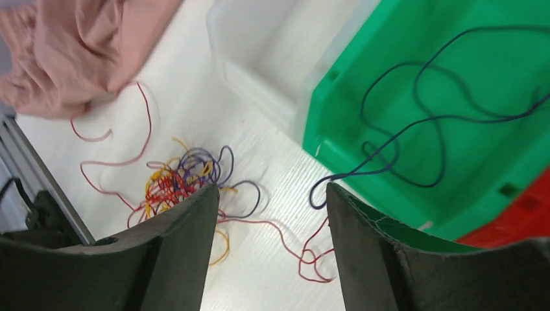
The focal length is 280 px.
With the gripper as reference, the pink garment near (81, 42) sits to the left.
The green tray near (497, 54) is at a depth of 20.3 centimetres.
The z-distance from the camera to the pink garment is 37.6 centimetres.
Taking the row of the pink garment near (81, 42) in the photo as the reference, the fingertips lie below it.
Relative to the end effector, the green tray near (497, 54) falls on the right.
